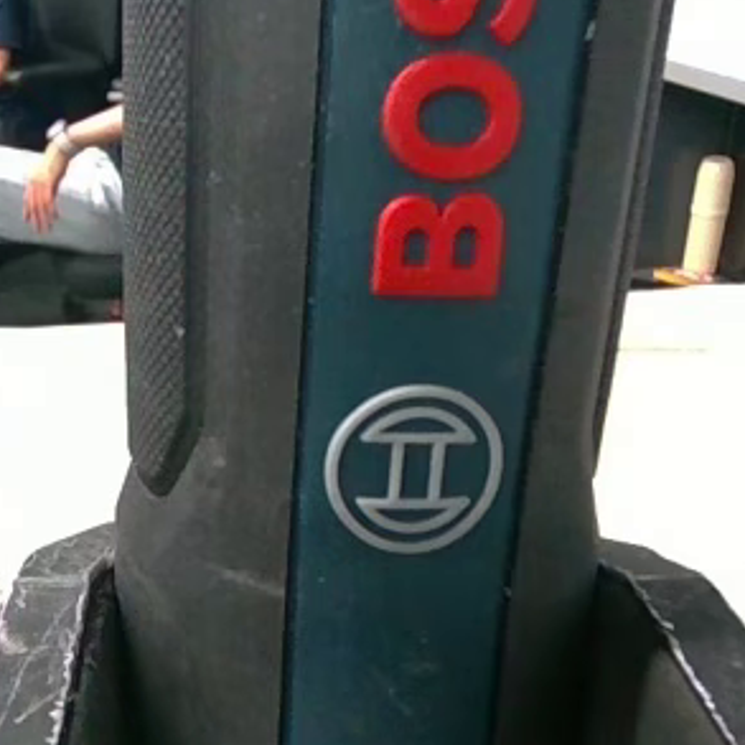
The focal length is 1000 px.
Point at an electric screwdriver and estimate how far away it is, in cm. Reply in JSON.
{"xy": [395, 41], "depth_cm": 5.8}
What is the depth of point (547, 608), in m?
0.072
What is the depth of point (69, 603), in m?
0.075
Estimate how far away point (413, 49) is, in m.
0.058
